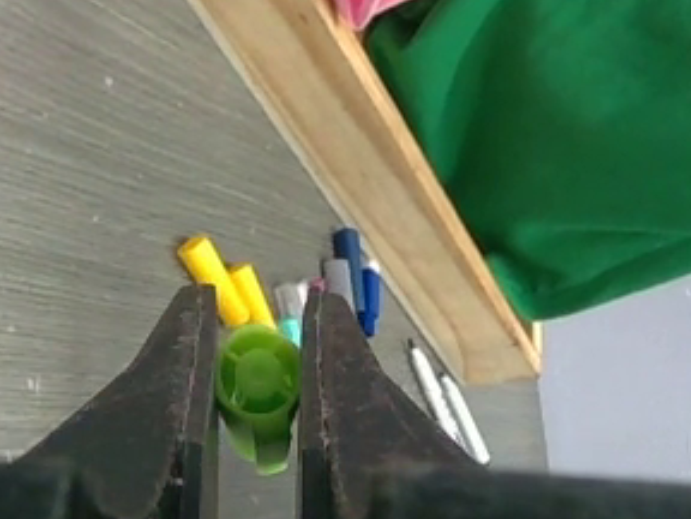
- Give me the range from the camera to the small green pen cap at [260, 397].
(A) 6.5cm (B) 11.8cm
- B
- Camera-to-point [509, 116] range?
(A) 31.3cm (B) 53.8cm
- B
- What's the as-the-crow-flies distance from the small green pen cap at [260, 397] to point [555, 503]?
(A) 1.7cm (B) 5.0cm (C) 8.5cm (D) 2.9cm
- C
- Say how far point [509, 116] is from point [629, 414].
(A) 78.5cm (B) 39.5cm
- B
